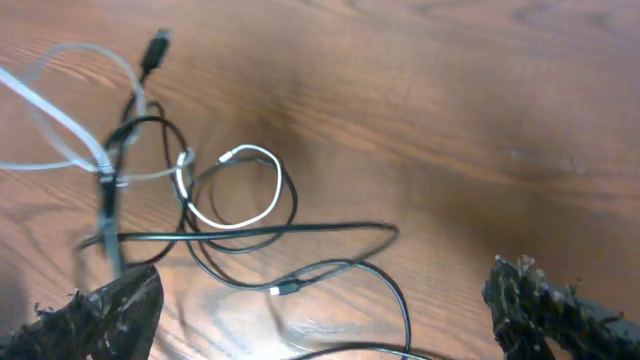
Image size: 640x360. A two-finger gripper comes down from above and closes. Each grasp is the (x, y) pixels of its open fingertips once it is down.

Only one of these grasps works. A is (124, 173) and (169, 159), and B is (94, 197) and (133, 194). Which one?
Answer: B

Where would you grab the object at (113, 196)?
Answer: [[93, 201], [132, 179]]

